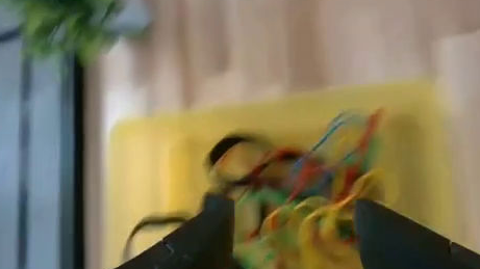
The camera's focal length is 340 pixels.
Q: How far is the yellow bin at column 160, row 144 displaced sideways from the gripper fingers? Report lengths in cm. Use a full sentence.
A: The arm's lateral step to align the jaws with the yellow bin is 12.1 centimetres to the left.
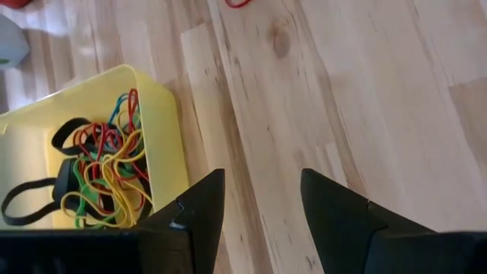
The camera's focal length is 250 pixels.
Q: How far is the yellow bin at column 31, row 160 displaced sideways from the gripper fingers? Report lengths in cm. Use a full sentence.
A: The arm's lateral step to align the jaws with the yellow bin is 31.8 centimetres to the left.
